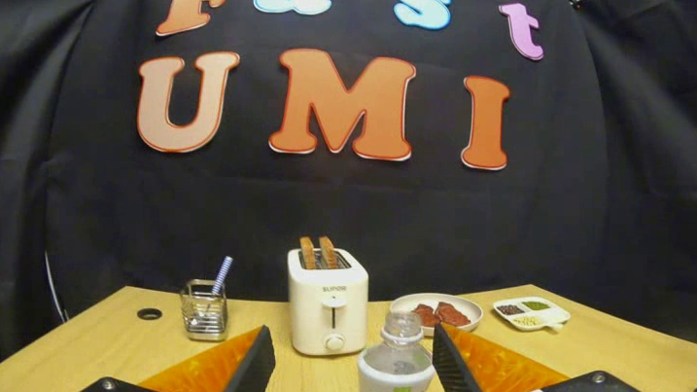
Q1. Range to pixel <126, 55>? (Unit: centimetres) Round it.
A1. 65 centimetres

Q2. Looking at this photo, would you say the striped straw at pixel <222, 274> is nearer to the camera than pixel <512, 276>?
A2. Yes

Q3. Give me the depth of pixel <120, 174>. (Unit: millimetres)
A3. 657 millimetres

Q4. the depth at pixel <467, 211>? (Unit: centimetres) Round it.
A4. 79 centimetres

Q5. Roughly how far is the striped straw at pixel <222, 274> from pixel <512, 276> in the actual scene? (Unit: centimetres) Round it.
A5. 78 centimetres

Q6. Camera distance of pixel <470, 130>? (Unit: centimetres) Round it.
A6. 79 centimetres

